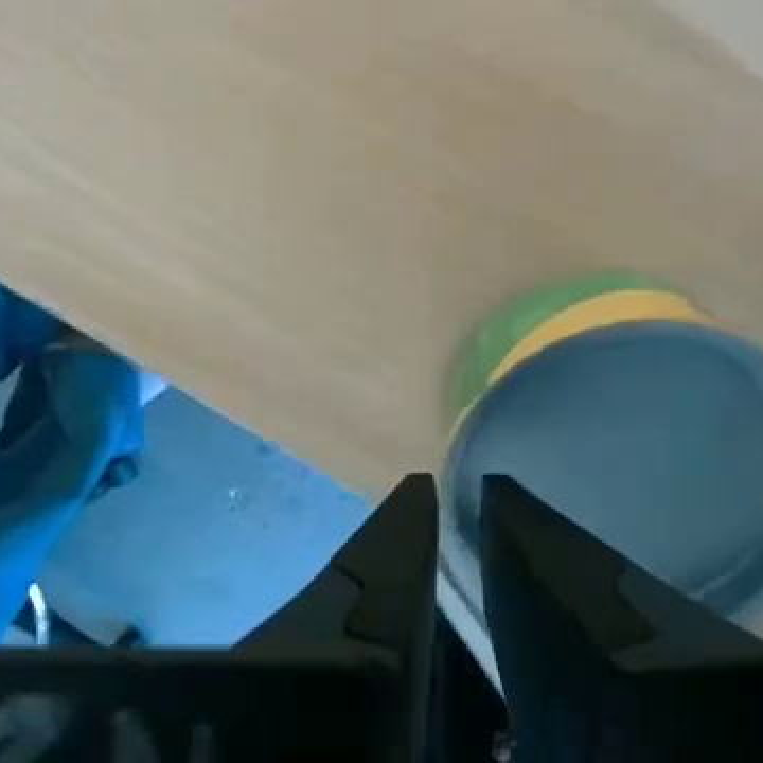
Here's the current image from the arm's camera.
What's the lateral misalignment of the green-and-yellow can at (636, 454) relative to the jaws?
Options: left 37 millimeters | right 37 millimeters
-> right 37 millimeters
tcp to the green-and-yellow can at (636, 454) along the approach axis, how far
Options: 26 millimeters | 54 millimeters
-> 26 millimeters
